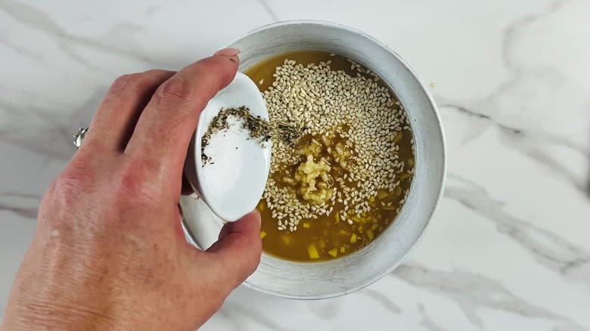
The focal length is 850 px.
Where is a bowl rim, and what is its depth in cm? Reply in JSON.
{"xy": [443, 156], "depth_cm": 51.9}
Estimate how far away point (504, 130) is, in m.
0.559
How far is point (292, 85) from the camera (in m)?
0.556
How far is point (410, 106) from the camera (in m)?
0.544
